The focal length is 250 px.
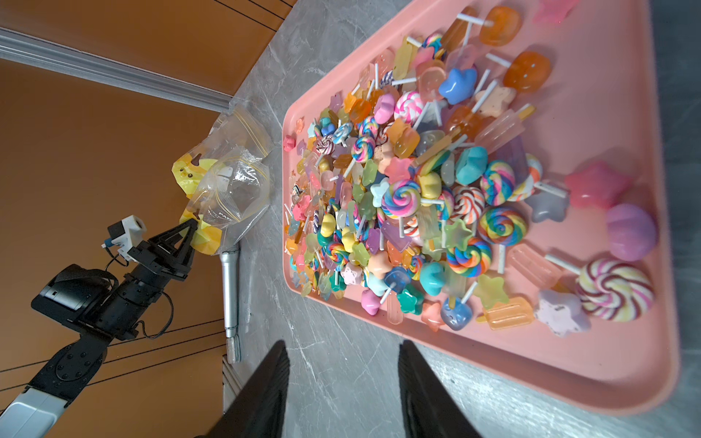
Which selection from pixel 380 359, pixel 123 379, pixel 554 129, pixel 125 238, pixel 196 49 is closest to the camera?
pixel 554 129

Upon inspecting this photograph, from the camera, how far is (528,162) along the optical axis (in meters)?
0.148

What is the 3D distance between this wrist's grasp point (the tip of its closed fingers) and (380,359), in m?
0.185

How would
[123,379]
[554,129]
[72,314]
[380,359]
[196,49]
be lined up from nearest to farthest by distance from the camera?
1. [554,129]
2. [380,359]
3. [72,314]
4. [196,49]
5. [123,379]

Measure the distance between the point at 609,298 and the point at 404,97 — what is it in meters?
0.176

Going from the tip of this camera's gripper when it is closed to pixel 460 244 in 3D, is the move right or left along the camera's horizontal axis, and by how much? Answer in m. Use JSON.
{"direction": "right", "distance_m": 0.082}

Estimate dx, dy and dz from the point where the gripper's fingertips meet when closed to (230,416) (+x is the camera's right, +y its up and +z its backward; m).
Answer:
(-0.029, 0.003, 0.033)

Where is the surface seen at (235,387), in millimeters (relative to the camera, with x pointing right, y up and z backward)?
(-282, -427, -645)

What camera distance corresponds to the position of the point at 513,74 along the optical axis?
0.156 m

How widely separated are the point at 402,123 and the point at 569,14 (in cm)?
10.9

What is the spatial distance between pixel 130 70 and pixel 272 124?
0.456 metres

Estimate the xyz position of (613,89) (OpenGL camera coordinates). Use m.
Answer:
(0.141, 0.060, -0.127)

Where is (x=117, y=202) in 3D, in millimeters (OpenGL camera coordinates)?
(-563, 27, -614)

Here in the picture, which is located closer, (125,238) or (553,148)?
(553,148)

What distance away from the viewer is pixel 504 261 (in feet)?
0.536

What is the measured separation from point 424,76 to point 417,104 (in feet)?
0.062

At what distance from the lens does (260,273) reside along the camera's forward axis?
518 millimetres

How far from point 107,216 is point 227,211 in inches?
15.45

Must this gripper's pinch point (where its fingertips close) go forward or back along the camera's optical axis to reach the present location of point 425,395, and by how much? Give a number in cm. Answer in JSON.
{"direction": "back", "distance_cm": 2.8}

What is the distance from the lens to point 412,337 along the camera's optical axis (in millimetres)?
206

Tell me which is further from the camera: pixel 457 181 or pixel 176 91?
pixel 176 91

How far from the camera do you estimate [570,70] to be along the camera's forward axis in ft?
0.461

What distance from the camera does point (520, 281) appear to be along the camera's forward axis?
0.157 metres

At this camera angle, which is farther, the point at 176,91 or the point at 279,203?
the point at 176,91

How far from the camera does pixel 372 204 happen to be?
21.3cm

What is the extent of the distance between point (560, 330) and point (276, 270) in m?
0.406

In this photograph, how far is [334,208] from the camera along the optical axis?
0.257m
